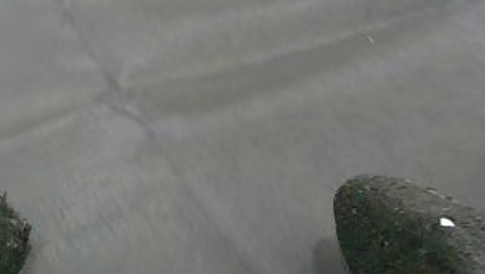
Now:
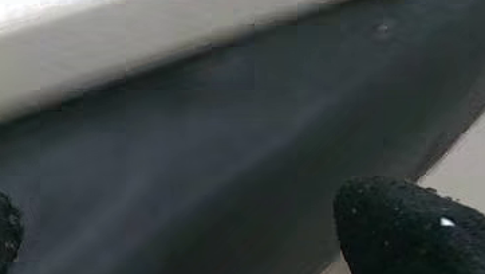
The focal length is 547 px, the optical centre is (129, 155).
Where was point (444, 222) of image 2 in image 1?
on the gripper
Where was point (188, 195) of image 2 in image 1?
hidden
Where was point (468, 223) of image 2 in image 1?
on the gripper
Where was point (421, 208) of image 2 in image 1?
on the gripper
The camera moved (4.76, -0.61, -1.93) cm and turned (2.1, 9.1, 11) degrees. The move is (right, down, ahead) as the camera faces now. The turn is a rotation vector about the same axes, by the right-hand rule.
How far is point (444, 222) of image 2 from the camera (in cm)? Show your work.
Same point in image 1: it moves with the camera, so can't triangulate
Depth by eye ~ 7.4 cm
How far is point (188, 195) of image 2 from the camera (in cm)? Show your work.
Same point in image 1: hidden, so can't triangulate
Depth by eye ~ 16.9 cm
